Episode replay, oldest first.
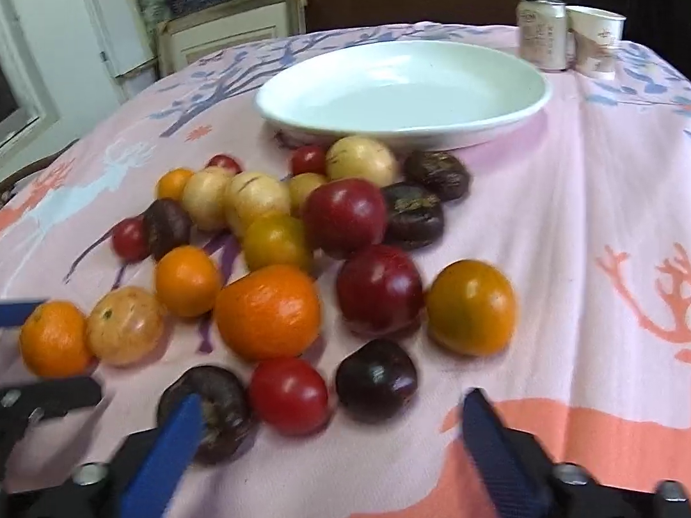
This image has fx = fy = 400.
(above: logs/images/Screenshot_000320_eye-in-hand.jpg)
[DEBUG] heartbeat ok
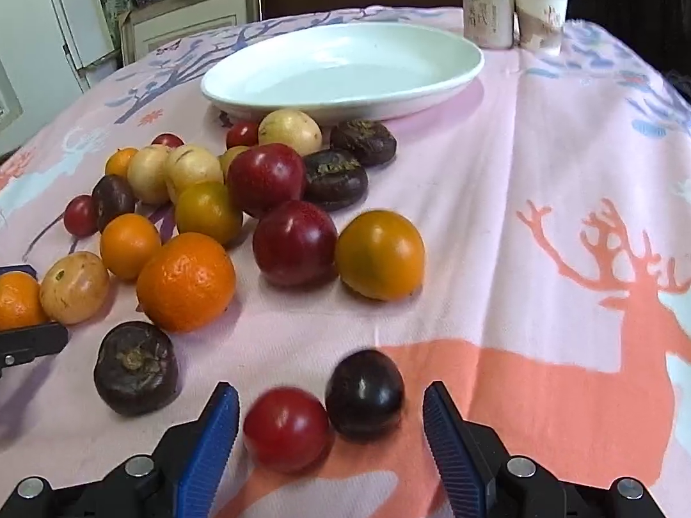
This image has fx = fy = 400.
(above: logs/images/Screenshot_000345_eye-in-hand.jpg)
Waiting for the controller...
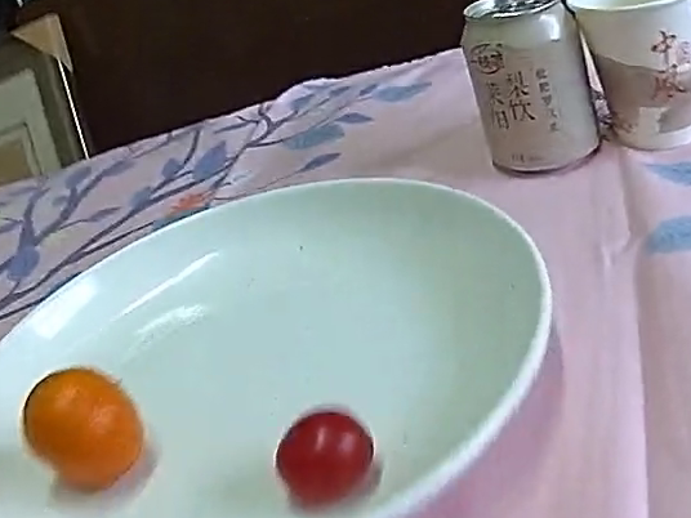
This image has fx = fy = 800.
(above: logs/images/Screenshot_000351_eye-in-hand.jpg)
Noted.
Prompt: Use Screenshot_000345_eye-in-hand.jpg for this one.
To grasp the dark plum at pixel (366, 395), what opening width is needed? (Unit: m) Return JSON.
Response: {"answer_m": 0.026}

